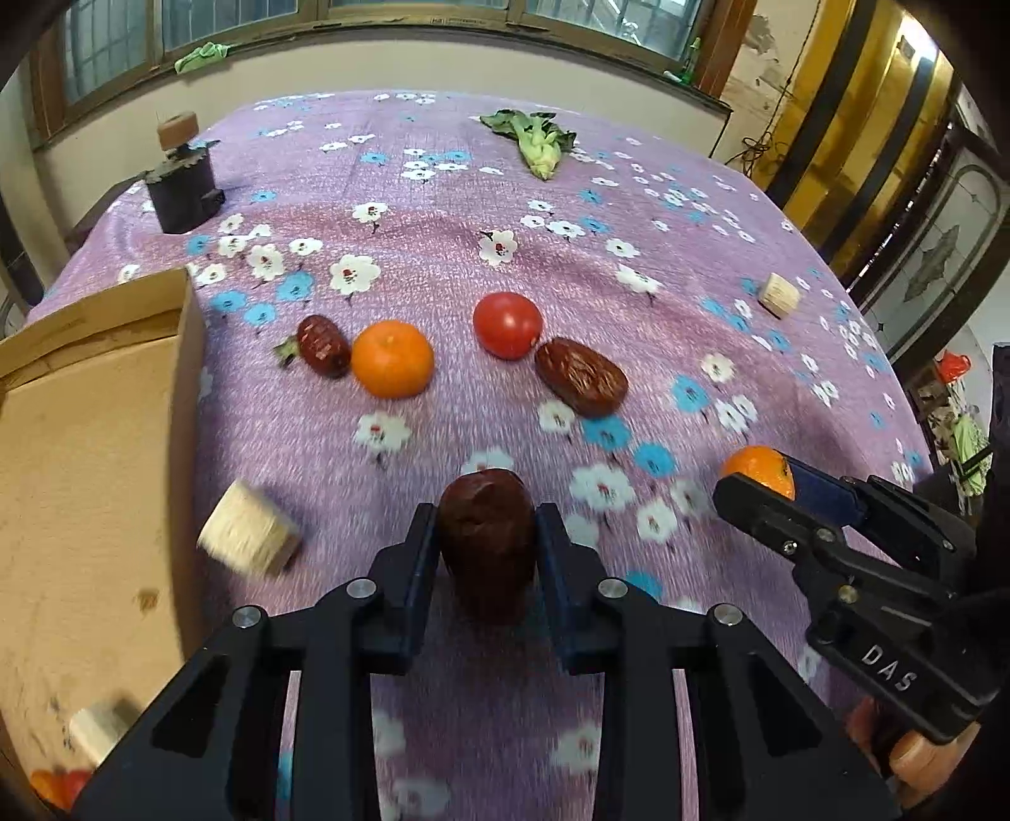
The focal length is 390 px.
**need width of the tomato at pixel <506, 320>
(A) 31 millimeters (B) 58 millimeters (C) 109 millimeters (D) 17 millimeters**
(A) 31 millimeters

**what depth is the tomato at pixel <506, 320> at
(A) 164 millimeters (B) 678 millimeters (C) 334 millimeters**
(A) 164 millimeters

